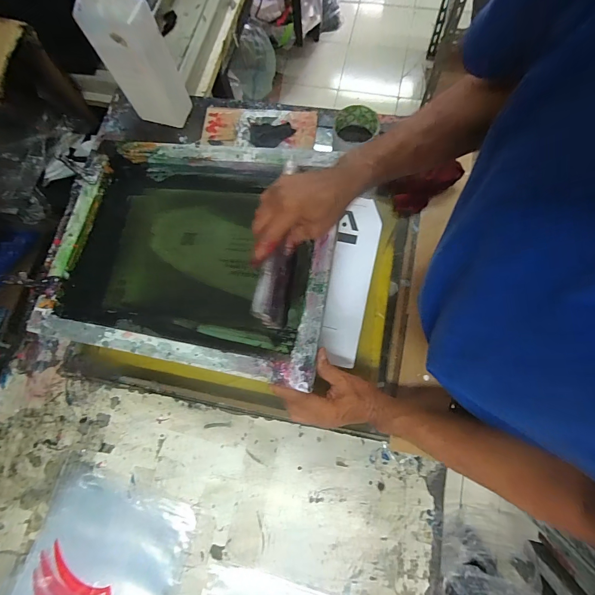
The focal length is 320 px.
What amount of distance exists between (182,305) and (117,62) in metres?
0.40

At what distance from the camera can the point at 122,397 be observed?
0.51m

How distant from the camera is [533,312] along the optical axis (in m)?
0.21

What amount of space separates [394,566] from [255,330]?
370 millimetres

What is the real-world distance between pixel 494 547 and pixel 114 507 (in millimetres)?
1182

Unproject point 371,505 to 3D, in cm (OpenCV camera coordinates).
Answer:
(10.4, 29.2, 45.6)

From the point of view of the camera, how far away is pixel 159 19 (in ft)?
2.29

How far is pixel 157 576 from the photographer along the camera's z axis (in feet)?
1.46

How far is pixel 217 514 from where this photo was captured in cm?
46.4

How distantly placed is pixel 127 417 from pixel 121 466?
0.07m

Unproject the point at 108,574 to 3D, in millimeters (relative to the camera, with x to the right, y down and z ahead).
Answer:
(-262, 383, 449)

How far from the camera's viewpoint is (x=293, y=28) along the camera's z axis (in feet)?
4.43

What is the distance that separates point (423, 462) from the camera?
46.3cm

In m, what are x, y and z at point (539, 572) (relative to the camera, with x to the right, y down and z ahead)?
(0.726, 0.825, 0.971)

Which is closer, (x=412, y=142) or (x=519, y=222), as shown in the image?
(x=519, y=222)

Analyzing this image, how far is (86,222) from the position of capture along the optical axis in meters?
0.55

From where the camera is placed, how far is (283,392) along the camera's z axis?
43.4 centimetres

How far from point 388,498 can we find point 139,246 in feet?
1.81

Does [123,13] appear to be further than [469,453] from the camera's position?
Yes

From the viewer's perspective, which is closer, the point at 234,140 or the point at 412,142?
the point at 412,142

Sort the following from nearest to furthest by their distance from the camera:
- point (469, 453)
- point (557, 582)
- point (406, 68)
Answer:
point (469, 453), point (557, 582), point (406, 68)

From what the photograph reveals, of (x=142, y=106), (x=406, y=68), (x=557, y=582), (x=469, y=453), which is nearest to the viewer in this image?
(x=469, y=453)
